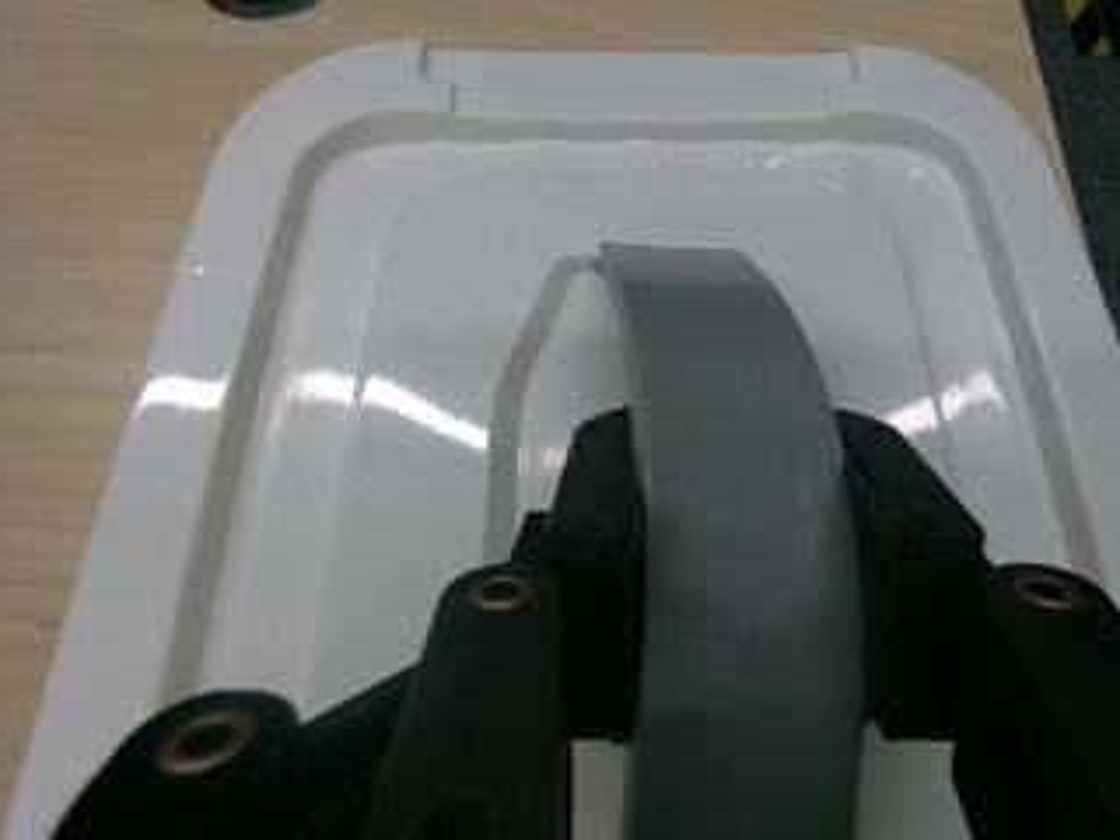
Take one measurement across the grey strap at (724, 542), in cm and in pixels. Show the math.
True size ≈ 2.3 cm
Opposite edges: (649, 546), (852, 536)
Size in the image = √((852 − 649)² + (546 − 536)²) = 203 px
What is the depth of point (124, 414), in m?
0.188
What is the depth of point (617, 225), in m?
0.205
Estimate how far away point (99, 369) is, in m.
0.193
